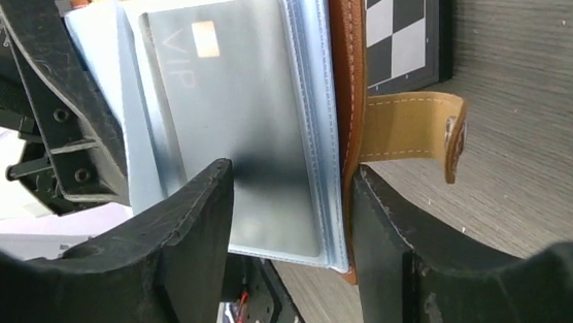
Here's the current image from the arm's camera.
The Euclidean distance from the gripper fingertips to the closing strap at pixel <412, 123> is 1.7 inches.
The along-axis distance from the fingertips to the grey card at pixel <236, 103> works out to 0.3 inches.
